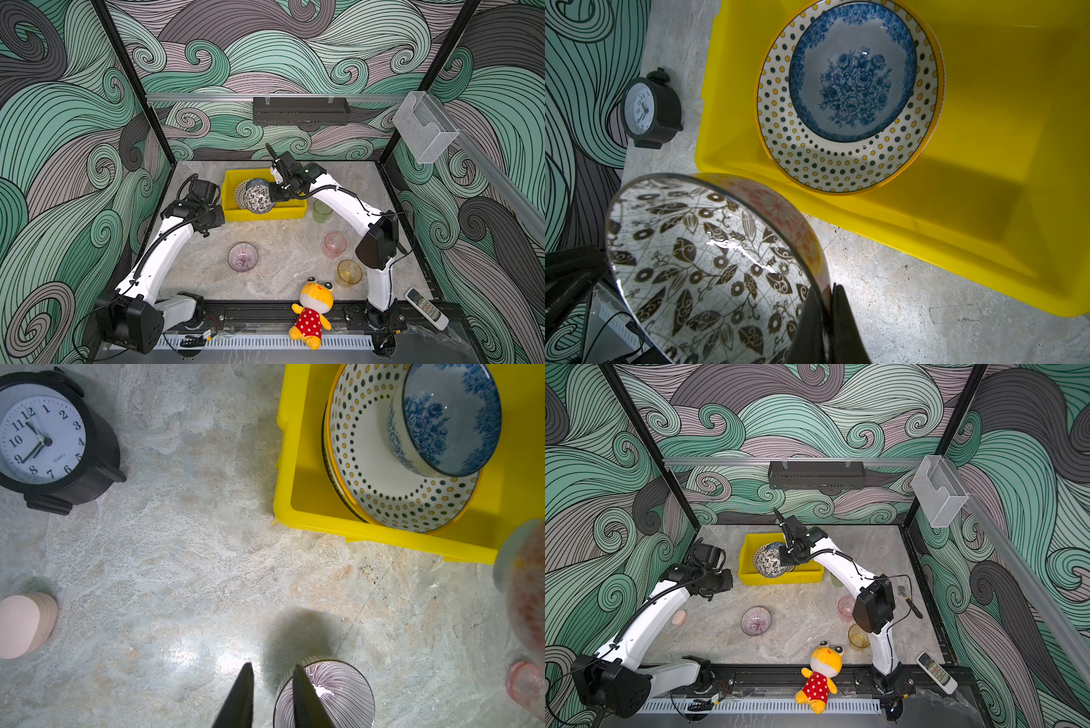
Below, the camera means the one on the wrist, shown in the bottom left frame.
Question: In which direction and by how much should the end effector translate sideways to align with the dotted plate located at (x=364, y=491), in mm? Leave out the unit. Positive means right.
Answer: 111

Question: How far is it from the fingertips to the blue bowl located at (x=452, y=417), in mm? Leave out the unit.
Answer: 317

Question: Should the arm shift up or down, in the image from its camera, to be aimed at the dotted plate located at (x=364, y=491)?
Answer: up

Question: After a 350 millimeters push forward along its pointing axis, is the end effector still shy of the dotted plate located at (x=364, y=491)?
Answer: No

